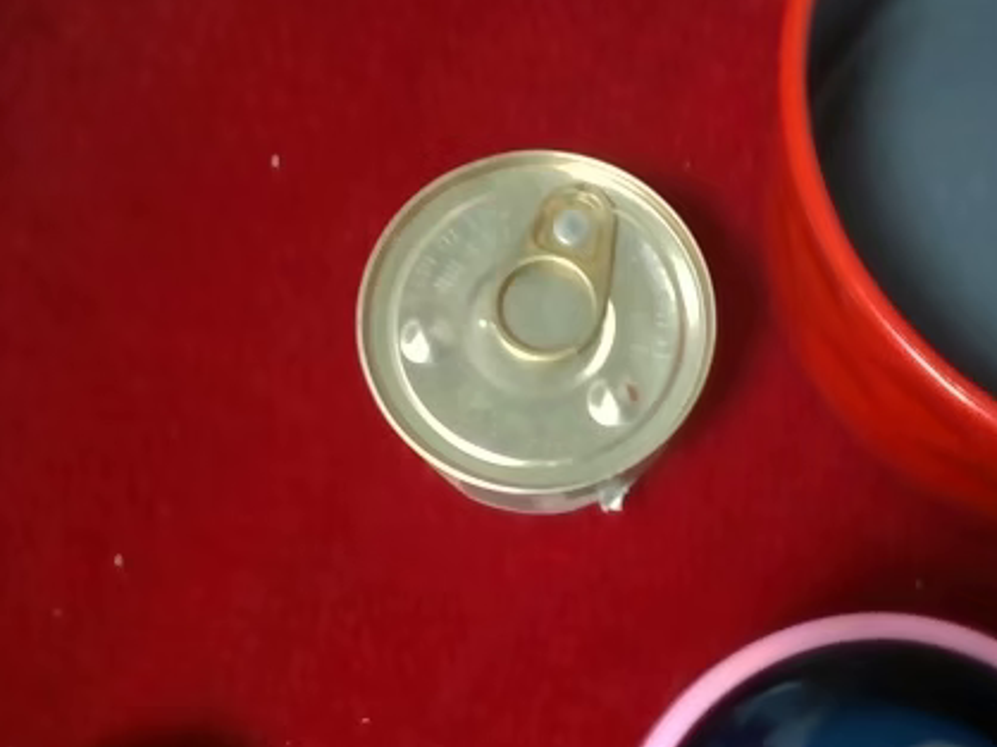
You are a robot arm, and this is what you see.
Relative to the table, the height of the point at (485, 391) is 1 in.
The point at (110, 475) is 0 in above the table.
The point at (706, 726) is 2 in above the table.
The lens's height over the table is 11 in.
